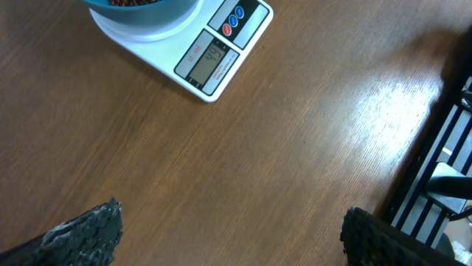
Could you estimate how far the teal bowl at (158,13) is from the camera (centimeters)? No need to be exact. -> 24 cm
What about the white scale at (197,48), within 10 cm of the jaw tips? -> No
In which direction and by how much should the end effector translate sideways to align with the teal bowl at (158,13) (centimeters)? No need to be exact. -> Left 8 cm
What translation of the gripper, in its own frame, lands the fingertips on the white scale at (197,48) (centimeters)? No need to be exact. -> Left 5 cm, up 4 cm and forward 24 cm
